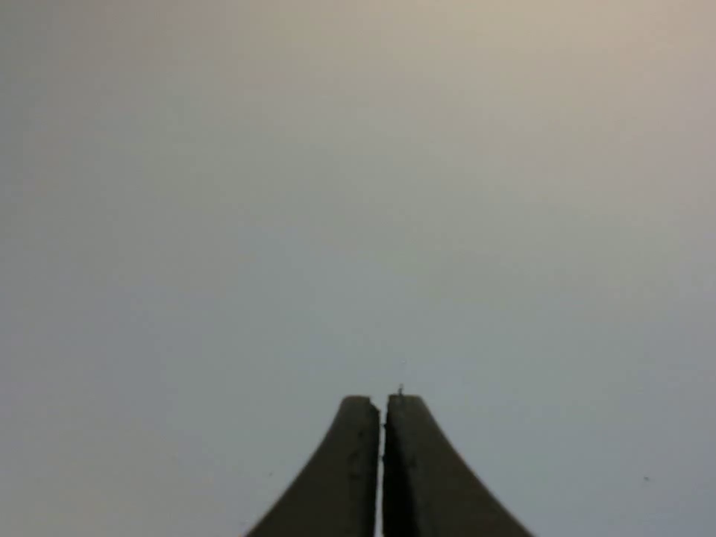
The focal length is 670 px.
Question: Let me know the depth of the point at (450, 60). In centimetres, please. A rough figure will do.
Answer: 60

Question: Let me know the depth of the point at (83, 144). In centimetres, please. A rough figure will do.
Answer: 57

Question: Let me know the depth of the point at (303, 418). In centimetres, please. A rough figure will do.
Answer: 59

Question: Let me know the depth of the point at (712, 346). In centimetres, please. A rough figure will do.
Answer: 62

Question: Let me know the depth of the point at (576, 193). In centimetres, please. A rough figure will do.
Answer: 61

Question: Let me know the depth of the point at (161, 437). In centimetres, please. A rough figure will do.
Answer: 58

